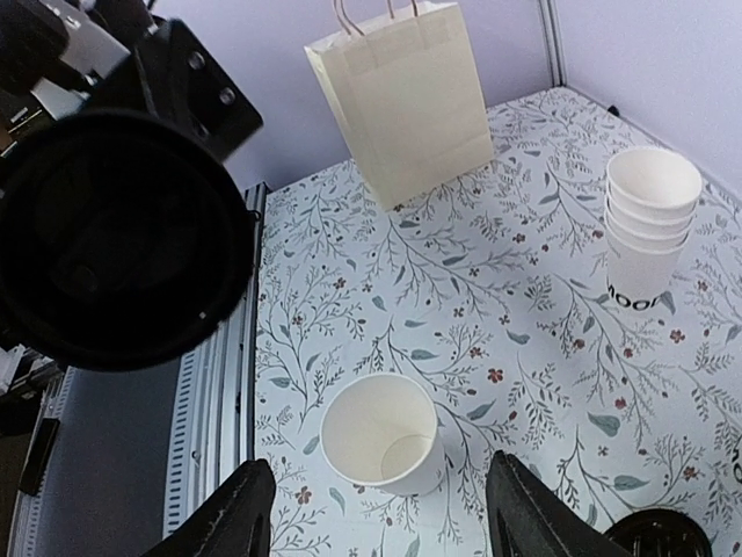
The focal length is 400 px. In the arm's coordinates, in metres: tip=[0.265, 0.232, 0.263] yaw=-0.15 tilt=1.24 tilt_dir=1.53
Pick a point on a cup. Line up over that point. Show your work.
Cup: pixel (655, 182)
Spot straight below the gripper: (475, 547)
Gap right in the picture ~ 0.233 m
Gap up in the picture ~ 0.234 m
Picture right, in the arm's axes = (cos(yaw), sin(yaw)) = (cos(-0.15), sin(-0.15)) = (0.989, -0.149)
Picture up, in the arm's axes = (-sin(yaw), cos(yaw)) = (0.149, 0.989)
Move = gap right * picture right + gap up * picture up = 0.233 * (0.989, -0.149) + 0.234 * (0.149, 0.989) = (0.265, 0.197) m
New position = tip + move = (0.265, 0.232) + (0.265, 0.197) = (0.530, 0.429) m
Length of the move = sqrt(0.265**2 + 0.197**2) = 0.330 m
Lined up to begin with (within 0.02 m)? 0.330 >= 0.02, so no
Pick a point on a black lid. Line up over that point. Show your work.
Black lid: pixel (128, 226)
Spot straight below the gripper: (475, 547)
Gap right in the picture ~ -0.062 m
Gap up in the picture ~ 0.059 m
Picture right, in the arm's axes = (cos(yaw), sin(yaw)) = (cos(-0.15), sin(-0.15)) = (0.989, -0.149)
Picture up, in the arm's axes = (-sin(yaw), cos(yaw)) = (0.149, 0.989)
Move = gap right * picture right + gap up * picture up = -0.062 * (0.989, -0.149) + 0.059 * (0.149, 0.989) = (-0.053, 0.068) m
New position = tip + move = (0.265, 0.232) + (-0.053, 0.068) = (0.212, 0.300) m
Length of the move = sqrt((-0.053)**2 + 0.068**2) = 0.086 m
Lined up to begin with (within 0.02 m)? 0.086 >= 0.02, so no
